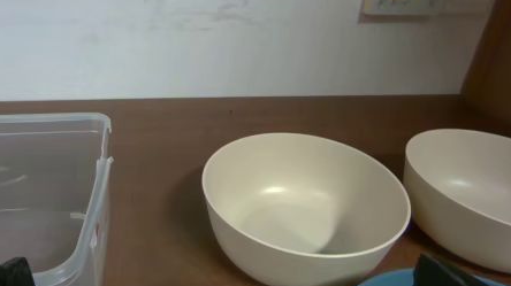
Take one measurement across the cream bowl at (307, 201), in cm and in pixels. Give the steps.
Physical span ≈ 14.9 cm
Edges: (208, 213), (410, 213)
Span in the image = 410 - 208 = 202 px
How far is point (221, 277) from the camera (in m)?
0.303
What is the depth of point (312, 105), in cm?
62.5
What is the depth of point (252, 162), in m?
0.378
